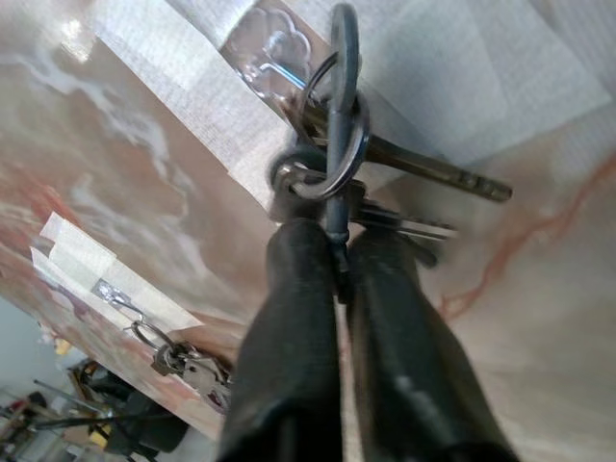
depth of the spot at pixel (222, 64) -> 11.0 cm
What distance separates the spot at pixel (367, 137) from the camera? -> 9.1 cm
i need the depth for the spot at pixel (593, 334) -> 11.6 cm
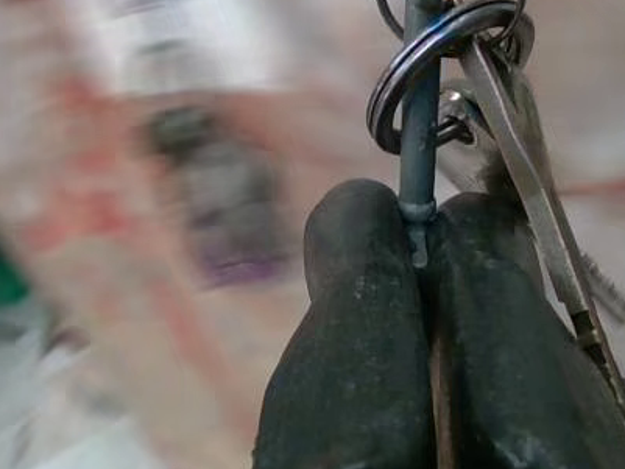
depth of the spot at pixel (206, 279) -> 32.9 cm
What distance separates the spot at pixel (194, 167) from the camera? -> 28.4 cm
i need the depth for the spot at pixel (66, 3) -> 27.3 cm
